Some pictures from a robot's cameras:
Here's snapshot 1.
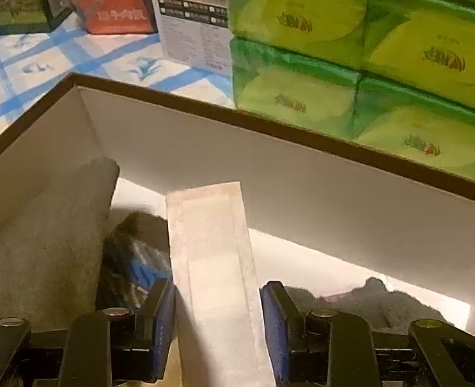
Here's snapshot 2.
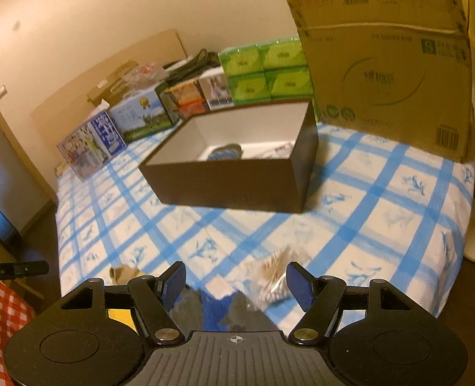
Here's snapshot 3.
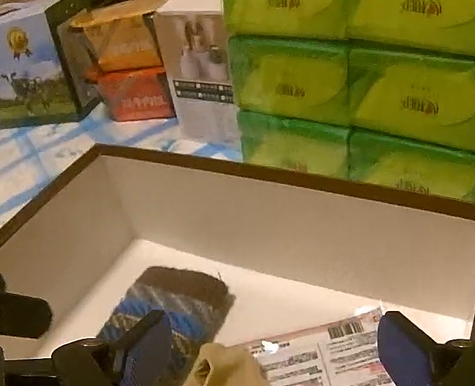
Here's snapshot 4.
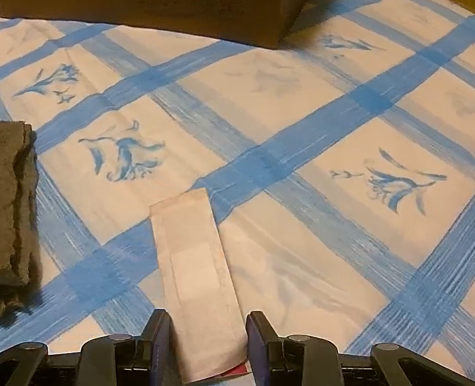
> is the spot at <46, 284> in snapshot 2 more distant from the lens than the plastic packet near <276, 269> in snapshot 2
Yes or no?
Yes
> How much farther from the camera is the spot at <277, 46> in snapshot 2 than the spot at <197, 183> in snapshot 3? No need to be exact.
0.15 m
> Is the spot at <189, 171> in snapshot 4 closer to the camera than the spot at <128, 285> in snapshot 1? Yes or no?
Yes
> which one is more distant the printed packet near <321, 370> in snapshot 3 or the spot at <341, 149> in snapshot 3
The spot at <341, 149> in snapshot 3
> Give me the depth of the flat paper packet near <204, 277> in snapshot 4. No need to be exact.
About 0.15 m
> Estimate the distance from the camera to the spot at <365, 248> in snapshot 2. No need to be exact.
About 0.31 m
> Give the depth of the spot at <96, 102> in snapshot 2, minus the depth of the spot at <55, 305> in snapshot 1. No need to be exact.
1.06 m
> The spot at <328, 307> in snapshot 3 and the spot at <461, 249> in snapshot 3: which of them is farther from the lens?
The spot at <328, 307> in snapshot 3
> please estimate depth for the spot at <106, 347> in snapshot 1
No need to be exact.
About 0.08 m
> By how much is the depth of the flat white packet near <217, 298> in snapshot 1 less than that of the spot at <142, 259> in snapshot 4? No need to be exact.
0.05 m
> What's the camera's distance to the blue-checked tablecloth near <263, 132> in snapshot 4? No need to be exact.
About 0.25 m
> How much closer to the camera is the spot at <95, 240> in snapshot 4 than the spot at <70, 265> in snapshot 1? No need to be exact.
0.09 m
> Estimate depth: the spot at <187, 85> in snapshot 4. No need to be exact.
About 0.28 m
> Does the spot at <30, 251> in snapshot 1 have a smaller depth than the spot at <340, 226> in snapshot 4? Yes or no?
No
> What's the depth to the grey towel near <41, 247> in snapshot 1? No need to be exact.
About 0.30 m
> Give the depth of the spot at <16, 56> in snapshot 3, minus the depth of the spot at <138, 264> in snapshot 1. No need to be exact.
0.39 m
